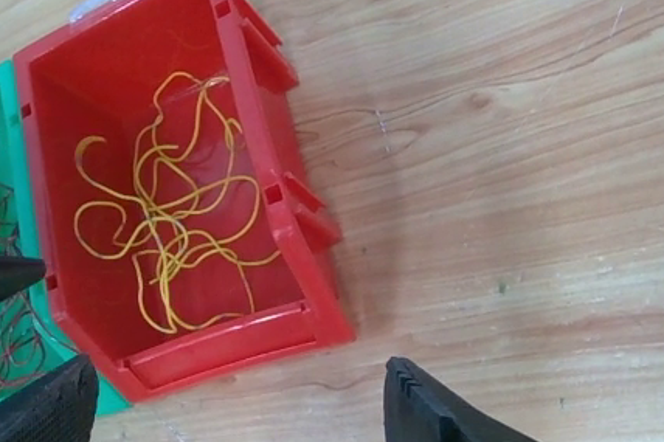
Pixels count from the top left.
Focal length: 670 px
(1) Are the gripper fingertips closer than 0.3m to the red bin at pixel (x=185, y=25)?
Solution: yes
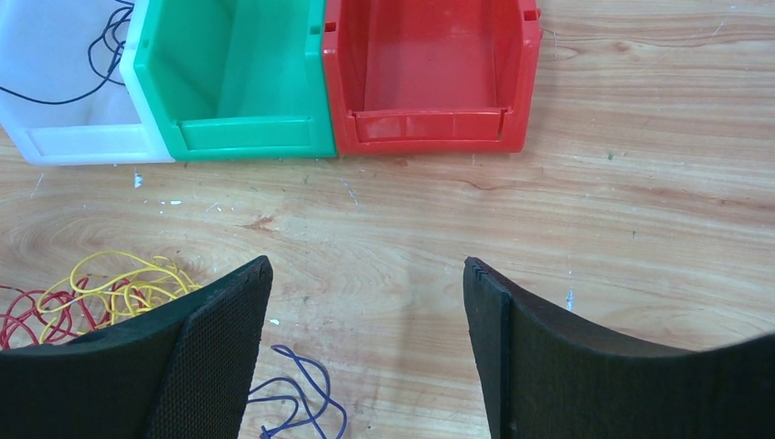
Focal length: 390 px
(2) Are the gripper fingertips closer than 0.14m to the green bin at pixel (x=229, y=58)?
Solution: no
